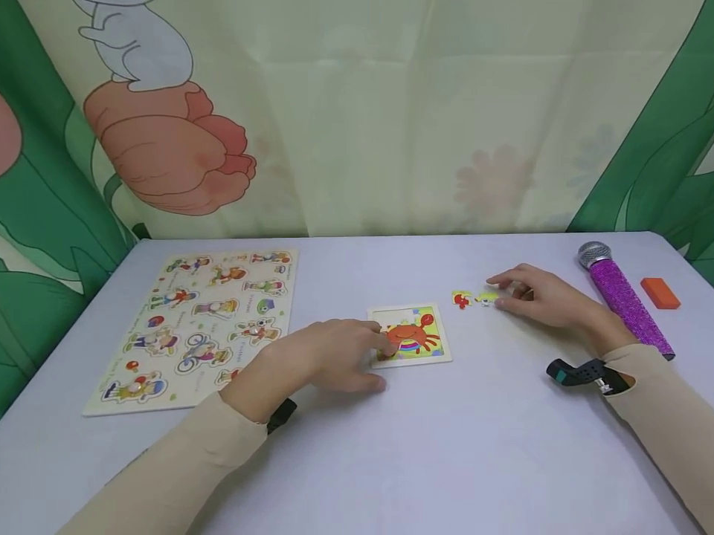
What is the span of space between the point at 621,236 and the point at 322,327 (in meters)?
0.61

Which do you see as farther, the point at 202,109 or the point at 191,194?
the point at 191,194

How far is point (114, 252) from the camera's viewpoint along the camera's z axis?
0.64m

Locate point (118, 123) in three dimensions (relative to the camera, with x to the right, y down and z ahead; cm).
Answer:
(-33.1, -22.4, 53.1)

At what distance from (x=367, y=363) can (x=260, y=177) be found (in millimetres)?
392

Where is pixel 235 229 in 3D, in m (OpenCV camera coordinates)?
(-0.228, -0.081, 0.695)

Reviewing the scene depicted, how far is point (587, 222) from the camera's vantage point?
64.6 cm

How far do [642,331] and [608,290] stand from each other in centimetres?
8.5

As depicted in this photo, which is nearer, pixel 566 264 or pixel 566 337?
pixel 566 337

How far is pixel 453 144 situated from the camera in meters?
0.55

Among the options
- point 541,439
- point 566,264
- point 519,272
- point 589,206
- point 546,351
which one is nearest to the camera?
point 541,439

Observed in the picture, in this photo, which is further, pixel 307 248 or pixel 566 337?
pixel 307 248

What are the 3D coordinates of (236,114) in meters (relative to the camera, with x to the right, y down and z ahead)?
(-0.175, -0.249, 0.537)

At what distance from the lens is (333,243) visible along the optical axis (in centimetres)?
65.0

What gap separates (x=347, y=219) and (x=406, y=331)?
28.3 cm

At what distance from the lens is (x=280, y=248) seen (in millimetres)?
653

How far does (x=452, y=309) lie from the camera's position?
520 millimetres

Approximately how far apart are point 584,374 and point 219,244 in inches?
24.61

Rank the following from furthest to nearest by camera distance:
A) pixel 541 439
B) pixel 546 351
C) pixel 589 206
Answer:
pixel 589 206
pixel 546 351
pixel 541 439

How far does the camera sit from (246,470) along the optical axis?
0.39 m

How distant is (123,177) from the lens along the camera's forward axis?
0.60 metres

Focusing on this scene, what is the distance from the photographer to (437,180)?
599 millimetres

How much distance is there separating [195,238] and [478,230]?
21.73 inches
